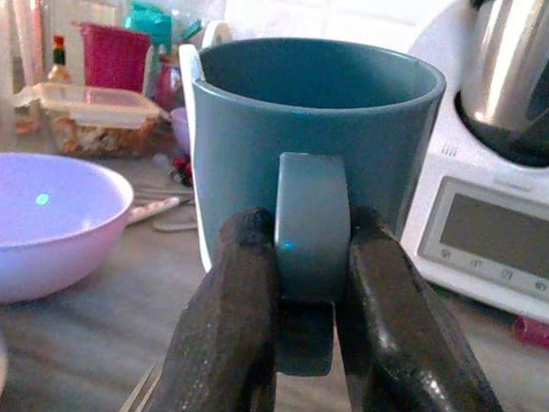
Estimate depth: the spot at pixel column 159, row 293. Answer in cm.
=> 28.7
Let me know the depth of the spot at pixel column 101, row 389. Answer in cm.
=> 20.8
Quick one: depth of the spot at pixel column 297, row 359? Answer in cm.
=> 8.9
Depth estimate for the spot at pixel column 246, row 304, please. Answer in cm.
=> 6.2
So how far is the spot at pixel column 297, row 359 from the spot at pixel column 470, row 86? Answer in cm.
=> 37.5
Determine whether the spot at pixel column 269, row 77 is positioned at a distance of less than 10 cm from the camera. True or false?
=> false
